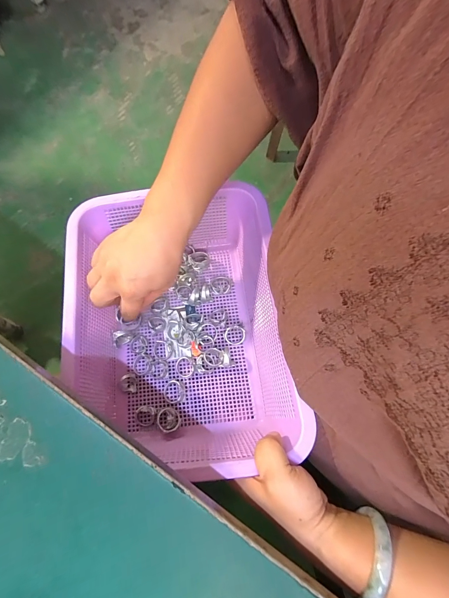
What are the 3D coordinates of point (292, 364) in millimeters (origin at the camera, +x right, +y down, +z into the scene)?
(47, 50, 203)

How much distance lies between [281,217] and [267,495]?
0.219m

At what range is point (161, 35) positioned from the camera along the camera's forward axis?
1.284 m

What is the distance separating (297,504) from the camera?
0.657ft

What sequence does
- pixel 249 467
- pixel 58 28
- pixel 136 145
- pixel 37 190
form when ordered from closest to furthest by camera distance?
pixel 249 467 → pixel 37 190 → pixel 136 145 → pixel 58 28

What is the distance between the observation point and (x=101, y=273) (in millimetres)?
286

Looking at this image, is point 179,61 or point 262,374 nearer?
point 262,374

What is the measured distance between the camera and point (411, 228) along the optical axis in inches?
4.95

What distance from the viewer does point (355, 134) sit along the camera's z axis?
0.157m

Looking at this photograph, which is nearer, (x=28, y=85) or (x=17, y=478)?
(x=17, y=478)

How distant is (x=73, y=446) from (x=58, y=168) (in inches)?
43.29

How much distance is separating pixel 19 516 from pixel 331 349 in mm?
221

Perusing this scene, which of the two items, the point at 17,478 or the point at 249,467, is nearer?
the point at 17,478

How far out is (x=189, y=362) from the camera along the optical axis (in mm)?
334

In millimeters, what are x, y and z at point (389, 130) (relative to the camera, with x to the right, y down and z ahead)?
(68, -68, 134)

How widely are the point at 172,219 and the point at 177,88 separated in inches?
46.42

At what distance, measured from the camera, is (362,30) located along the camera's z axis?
14.8cm

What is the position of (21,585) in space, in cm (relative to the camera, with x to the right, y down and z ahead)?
(-12.2, 17.3, 14.5)

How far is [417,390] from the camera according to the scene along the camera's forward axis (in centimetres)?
13.3

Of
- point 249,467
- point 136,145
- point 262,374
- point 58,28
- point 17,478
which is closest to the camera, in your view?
point 17,478

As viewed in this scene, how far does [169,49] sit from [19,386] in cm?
150.6

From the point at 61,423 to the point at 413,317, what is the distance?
20.8 centimetres

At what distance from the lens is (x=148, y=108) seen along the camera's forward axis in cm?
114.3
